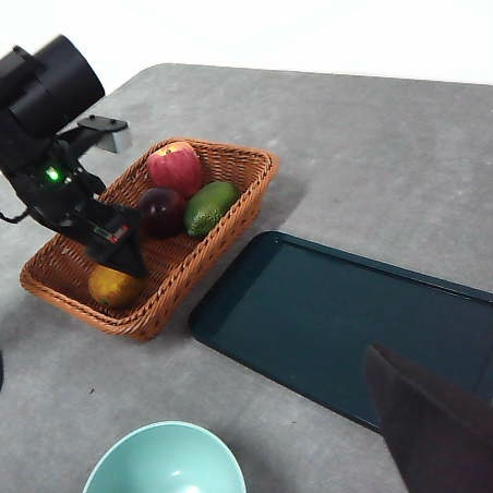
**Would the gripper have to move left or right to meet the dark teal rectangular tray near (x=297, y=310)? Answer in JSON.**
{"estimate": "right"}

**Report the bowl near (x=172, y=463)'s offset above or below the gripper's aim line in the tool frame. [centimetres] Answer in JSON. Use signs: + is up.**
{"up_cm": -23.3}

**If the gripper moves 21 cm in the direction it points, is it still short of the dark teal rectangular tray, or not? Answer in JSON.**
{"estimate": true}

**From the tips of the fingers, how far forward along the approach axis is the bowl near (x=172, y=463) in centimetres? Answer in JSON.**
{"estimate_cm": 19.8}

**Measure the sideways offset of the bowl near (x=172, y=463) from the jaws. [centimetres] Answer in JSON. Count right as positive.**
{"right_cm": -0.9}

